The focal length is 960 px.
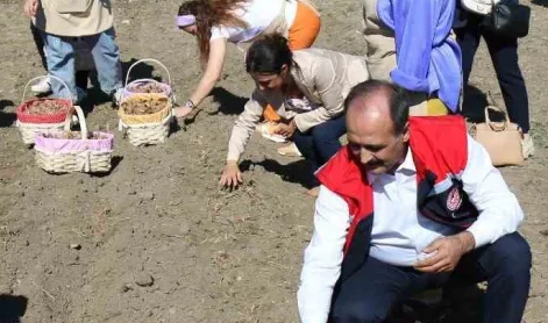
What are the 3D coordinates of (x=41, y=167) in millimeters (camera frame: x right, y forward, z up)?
(-1557, 6339, -45)

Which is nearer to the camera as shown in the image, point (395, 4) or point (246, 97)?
point (395, 4)

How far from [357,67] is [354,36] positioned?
426 centimetres

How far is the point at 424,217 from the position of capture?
375cm

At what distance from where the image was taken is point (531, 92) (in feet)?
26.6

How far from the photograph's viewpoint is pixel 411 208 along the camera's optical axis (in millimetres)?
3741

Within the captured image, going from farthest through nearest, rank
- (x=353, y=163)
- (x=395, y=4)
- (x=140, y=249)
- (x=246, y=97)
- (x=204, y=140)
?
(x=246, y=97), (x=204, y=140), (x=140, y=249), (x=395, y=4), (x=353, y=163)

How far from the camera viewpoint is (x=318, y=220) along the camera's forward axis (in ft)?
12.0

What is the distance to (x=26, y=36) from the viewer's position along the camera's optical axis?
32.4 ft

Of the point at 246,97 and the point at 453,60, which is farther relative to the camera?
the point at 246,97

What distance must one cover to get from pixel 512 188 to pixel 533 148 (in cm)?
77

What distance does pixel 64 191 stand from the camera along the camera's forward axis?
6.04 m

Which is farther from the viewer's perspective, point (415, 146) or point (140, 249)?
point (140, 249)

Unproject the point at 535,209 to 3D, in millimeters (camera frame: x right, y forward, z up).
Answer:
(1449, 5658, -268)

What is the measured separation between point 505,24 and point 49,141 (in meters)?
2.83

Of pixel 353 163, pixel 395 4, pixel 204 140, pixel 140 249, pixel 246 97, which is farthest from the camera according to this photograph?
pixel 246 97

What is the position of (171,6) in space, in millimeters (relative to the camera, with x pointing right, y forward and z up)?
(-1182, 11073, 1797)

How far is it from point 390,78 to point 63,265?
1.99 metres

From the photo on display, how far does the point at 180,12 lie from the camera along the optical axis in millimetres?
6417

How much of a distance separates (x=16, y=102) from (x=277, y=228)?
360cm

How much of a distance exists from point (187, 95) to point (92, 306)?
12.8 ft

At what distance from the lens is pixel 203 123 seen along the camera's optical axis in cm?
722

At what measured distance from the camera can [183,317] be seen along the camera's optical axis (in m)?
4.32
